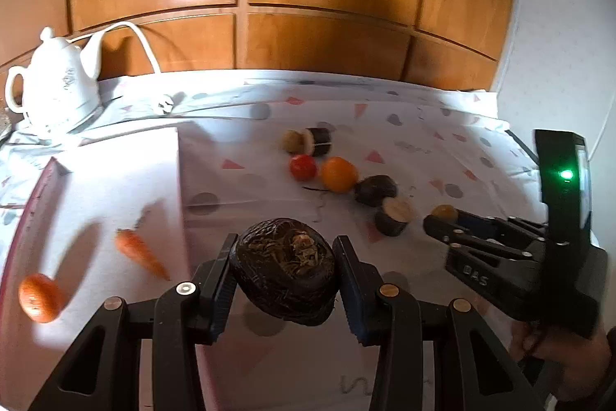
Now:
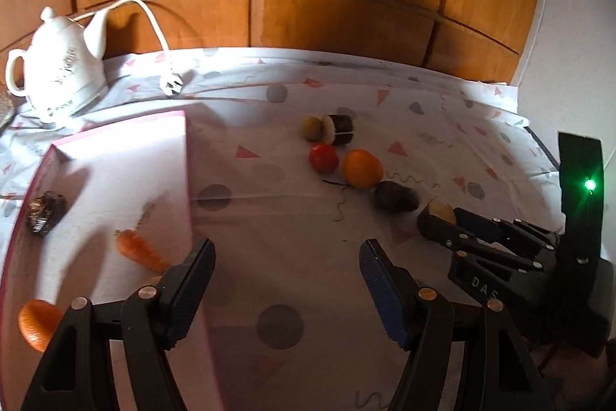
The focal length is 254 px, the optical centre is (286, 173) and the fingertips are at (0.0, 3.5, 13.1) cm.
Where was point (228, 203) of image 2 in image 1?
[216, 208]
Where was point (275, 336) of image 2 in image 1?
[259, 324]
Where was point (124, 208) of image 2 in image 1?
[122, 214]
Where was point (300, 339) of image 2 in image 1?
[283, 326]
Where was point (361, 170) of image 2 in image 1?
[338, 175]
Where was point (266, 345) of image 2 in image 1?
[252, 332]
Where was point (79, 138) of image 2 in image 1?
[78, 152]
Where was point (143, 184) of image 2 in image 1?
[139, 193]
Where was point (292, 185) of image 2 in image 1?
[274, 192]
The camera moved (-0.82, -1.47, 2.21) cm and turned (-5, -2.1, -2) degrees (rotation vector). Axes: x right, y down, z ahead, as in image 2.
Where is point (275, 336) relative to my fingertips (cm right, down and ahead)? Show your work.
In image 1: (259, 324)
Lens distortion: too large to triangulate
Estimated depth ≈ 13.7 cm
Right of the camera ≈ -0.7 cm
Down from the camera ≈ 10.3 cm
Offset = (right, down, depth) - fingertips = (-0.7, 10.3, 13.7) - (0.0, 3.5, 13.1) = (-0.7, 6.8, 0.6) cm
Between the fingers? no
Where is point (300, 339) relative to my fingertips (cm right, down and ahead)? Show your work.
In image 1: (283, 326)
Lens distortion: too large to triangulate
Estimated depth ≈ 13.6 cm
Right of the camera ≈ 0.9 cm
Down from the camera ≈ 10.5 cm
Offset = (right, down, depth) - fingertips = (0.9, 10.5, 13.6) - (0.0, 3.5, 13.1) = (0.9, 7.0, 0.5) cm
Between the fingers? no
